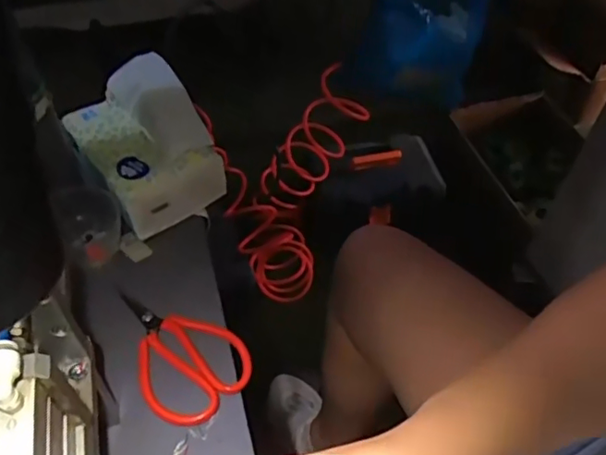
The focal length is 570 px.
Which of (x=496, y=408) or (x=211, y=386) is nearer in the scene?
(x=496, y=408)

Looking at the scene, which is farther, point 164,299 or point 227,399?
point 164,299

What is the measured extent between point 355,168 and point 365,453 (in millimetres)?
1101

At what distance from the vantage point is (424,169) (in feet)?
4.228

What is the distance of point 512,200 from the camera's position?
1.288m

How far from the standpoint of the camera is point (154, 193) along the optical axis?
0.470m

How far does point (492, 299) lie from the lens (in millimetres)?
603

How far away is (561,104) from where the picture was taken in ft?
5.266

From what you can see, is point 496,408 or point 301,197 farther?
point 301,197

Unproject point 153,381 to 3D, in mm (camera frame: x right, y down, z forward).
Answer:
(-109, 112, 419)

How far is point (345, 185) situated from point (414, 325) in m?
0.655

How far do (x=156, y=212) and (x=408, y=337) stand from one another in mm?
318

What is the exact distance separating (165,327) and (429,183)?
940 mm

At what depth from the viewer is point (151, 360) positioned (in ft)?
1.392

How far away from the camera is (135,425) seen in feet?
1.299

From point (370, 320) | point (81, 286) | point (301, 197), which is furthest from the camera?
point (301, 197)

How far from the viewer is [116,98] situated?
0.500 metres

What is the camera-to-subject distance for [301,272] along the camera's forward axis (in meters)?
1.178

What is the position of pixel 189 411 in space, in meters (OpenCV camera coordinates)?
(-0.080, 0.131, 0.406)

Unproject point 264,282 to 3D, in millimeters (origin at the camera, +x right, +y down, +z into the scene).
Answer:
(-76, 108, 1131)

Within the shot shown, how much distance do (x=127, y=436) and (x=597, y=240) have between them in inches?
31.94

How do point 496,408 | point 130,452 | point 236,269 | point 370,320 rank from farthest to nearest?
point 236,269
point 370,320
point 130,452
point 496,408

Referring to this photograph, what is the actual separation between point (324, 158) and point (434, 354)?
2.030ft
